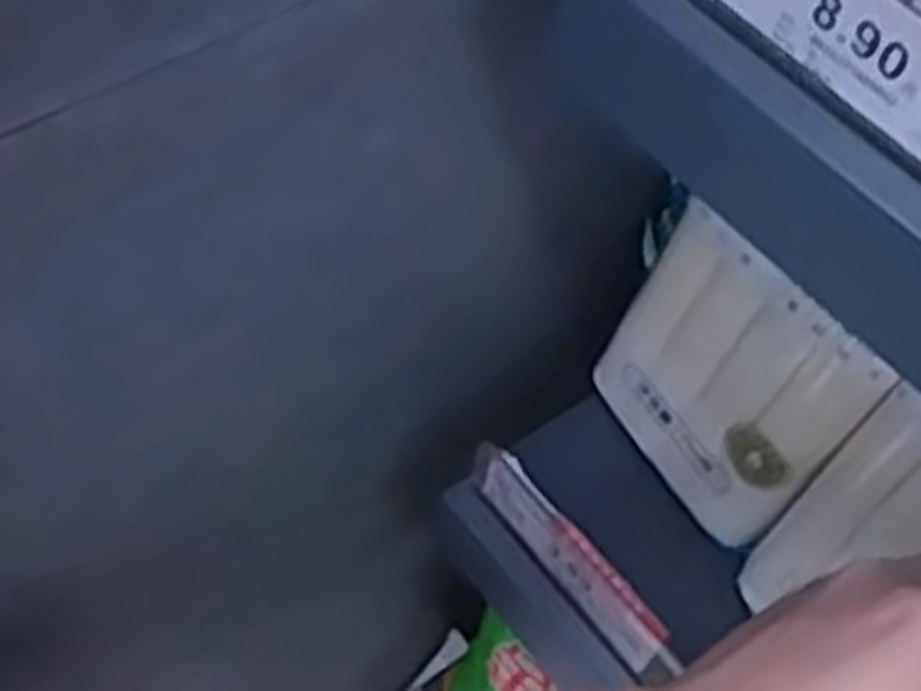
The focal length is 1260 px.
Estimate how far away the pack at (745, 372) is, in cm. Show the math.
Edges: (633, 299), (822, 465)
Real span ≈ 10.5 cm
Apparent span = sqrt((822 - 633)^2 + (465 - 299)^2) = 252 px
Distance from the camera = focal length * real span / apparent span = 1260 * 10.5 / 252 = 52.5 cm
